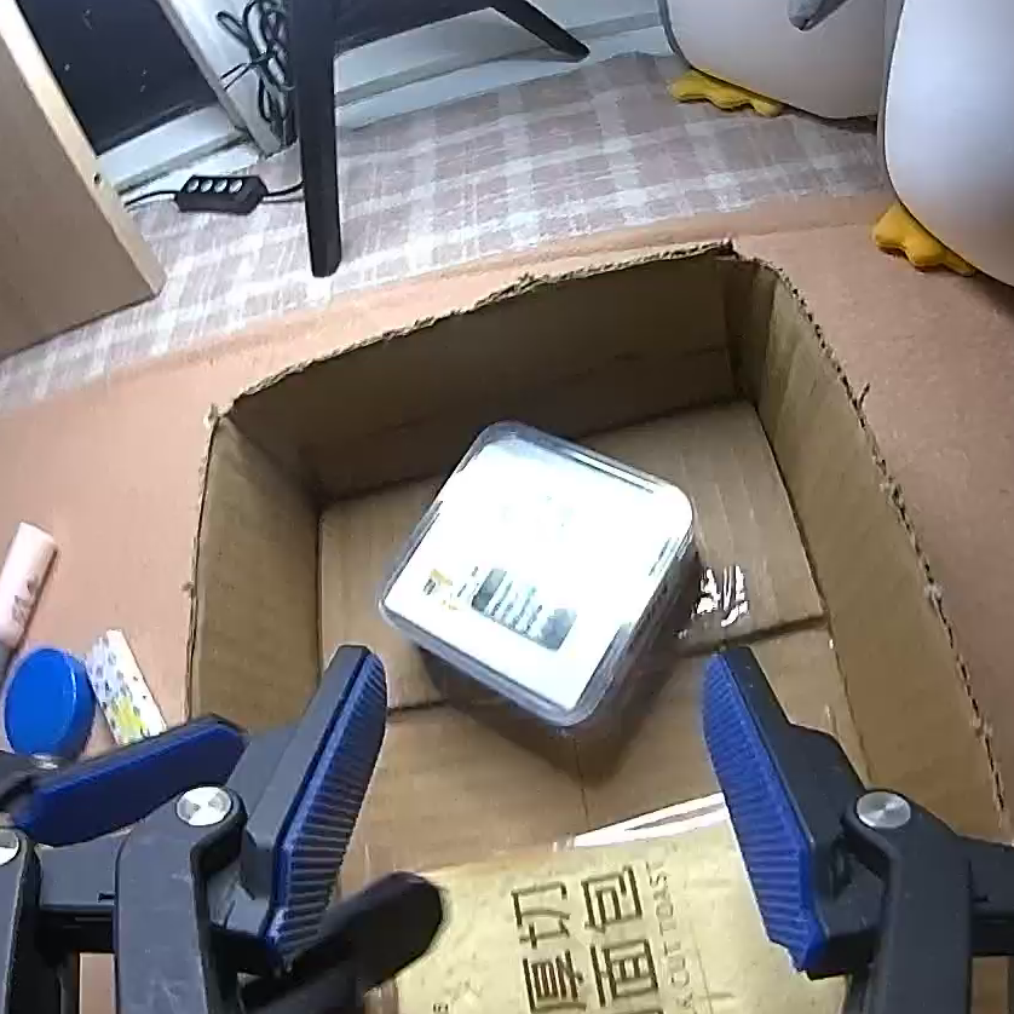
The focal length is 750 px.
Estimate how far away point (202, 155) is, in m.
0.427
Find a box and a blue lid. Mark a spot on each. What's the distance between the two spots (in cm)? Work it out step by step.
Box: at (689, 367), depth ≈ 23.1 cm
Blue lid: at (50, 699), depth ≈ 24.3 cm
Difference across the image ≈ 27.1 cm
Depth difference = 24.3 - 23.1 = 1.2 cm
Distance = √(difference across the image² + depth difference²) = √(27.1² + 1.2²) = 27.1 cm
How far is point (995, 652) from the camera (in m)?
0.183
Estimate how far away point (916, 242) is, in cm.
24.7
